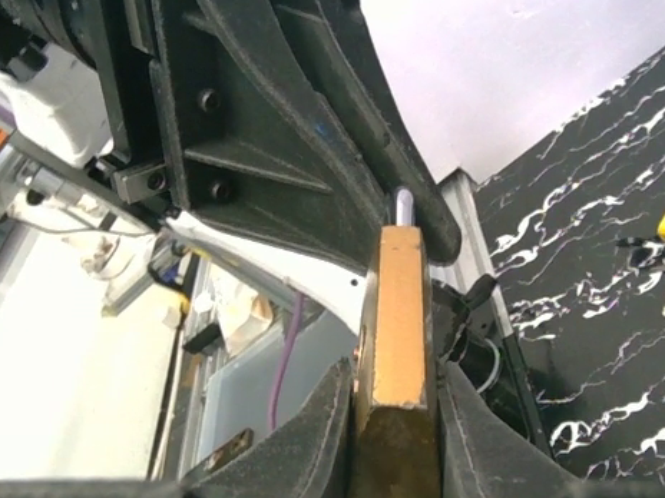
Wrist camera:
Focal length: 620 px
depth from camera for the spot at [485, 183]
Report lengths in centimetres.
77.8 cm
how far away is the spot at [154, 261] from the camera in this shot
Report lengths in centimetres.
141.3 cm
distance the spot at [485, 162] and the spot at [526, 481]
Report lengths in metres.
0.757 m
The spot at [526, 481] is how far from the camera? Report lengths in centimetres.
7.3 cm
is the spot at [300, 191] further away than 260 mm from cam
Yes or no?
No
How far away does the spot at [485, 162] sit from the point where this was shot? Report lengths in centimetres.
79.6 cm
